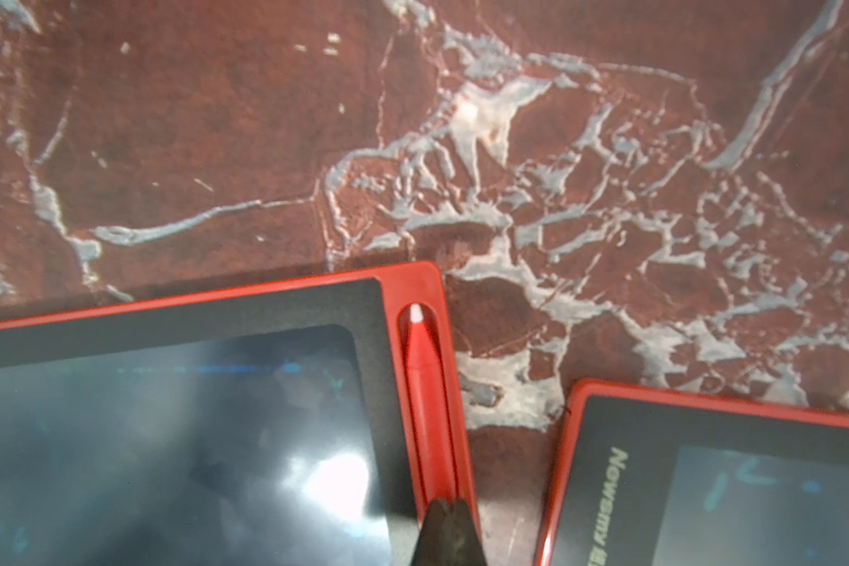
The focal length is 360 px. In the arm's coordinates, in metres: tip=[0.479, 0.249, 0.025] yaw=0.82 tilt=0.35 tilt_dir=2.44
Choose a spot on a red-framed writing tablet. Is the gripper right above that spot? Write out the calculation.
Red-framed writing tablet: pixel (164, 453)
Going straight down, the gripper lands at: (447, 507)
Error right in the picture ≈ -0.079 m
Error up in the picture ≈ 0.013 m
Picture right, in the arm's axes = (cos(yaw), sin(yaw)) = (cos(0.82), sin(0.82)) = (0.682, 0.731)
Picture up, in the arm's axes = (-sin(yaw), cos(yaw)) = (-0.731, 0.682)
Move = error right * picture right + error up * picture up = -0.079 * (0.682, 0.731) + 0.013 * (-0.731, 0.682) = (-0.063, -0.049) m
Target = tip + move = (0.479, 0.249) + (-0.063, -0.049) = (0.416, 0.200) m
Length of the move = sqrt((-0.063)^2 + (-0.049)^2) = 0.080 m
Lined up (within 0.02 m)? 0.080 >= 0.02, so no
